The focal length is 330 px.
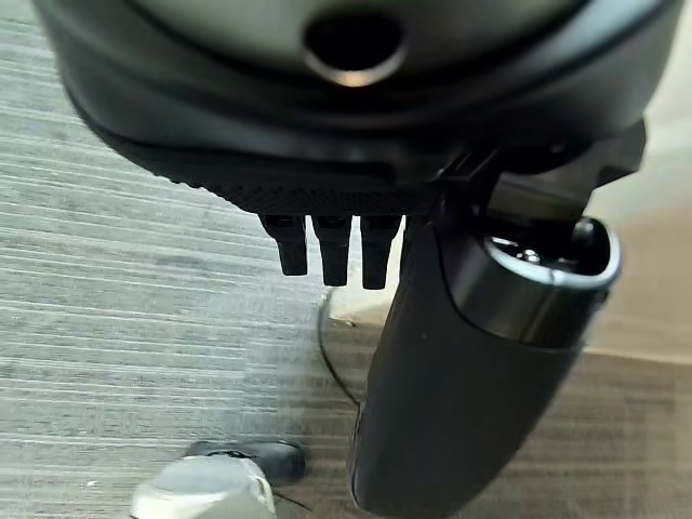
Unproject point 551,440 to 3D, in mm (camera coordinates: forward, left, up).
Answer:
(697, -406, -357)

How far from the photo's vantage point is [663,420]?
769mm

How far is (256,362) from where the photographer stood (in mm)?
583

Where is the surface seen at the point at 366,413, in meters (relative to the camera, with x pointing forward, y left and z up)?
(0.097, -0.001, -0.042)

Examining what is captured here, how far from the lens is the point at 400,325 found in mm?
77

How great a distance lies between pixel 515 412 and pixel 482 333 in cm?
2.3

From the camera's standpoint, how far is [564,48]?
40 millimetres

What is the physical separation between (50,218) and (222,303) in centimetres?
30.5

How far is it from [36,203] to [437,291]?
73.2cm

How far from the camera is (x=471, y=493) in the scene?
0.090m

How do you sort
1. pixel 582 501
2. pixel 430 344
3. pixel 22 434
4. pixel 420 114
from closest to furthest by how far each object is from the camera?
pixel 420 114, pixel 430 344, pixel 22 434, pixel 582 501

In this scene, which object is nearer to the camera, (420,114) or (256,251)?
(420,114)

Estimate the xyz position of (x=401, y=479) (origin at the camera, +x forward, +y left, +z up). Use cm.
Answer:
(9.3, -1.1, -5.9)

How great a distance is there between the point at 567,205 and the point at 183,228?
628 mm

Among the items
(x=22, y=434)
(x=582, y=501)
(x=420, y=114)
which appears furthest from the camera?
(x=582, y=501)

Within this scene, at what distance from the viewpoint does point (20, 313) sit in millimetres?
516

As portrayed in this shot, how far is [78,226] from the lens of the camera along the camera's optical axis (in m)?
0.544

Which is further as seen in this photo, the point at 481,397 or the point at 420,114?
the point at 481,397

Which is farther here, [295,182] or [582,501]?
[582,501]

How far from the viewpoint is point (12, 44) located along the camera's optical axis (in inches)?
21.32

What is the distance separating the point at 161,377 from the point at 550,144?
0.647 meters

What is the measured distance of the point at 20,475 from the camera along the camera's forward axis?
0.494m

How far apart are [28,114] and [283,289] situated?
517 mm
